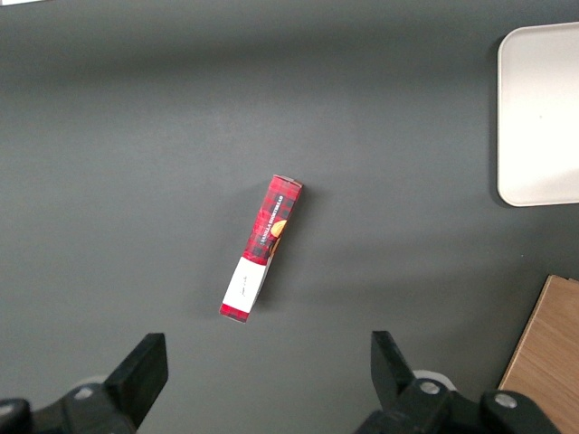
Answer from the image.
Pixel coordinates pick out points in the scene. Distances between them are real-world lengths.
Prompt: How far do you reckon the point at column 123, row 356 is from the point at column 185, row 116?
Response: Estimated: 433 mm.

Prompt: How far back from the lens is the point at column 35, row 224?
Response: I'd estimate 567 mm.

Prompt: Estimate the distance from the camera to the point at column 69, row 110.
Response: It's 542 mm away.

